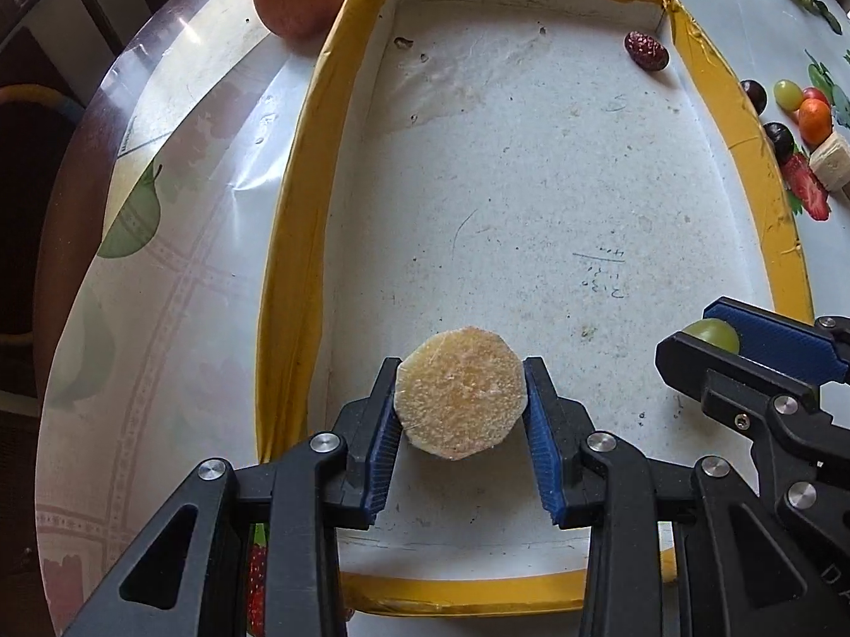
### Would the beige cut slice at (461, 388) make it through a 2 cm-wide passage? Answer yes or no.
No.

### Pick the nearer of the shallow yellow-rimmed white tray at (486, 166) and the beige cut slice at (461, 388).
The beige cut slice, by the look of it.

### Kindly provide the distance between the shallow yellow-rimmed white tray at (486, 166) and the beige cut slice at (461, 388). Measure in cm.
~10.1 cm

